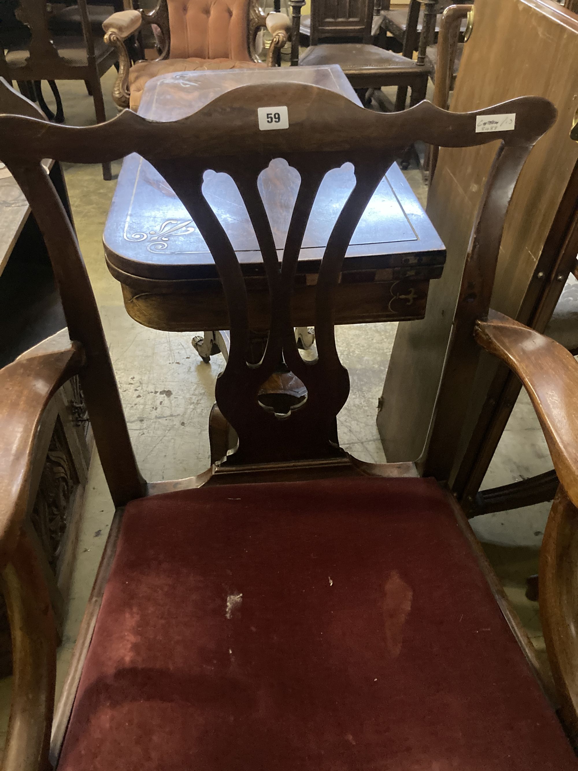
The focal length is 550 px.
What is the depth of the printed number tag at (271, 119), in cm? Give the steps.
Endpoints: (258, 118), (288, 118)
Physical size ~ 3.1 cm
Size in pixels = 288 - 258 = 30 px
Distance from the camera = focal length * physical size / size in pixels = 550 * 3.1 / 30 = 56.8 cm
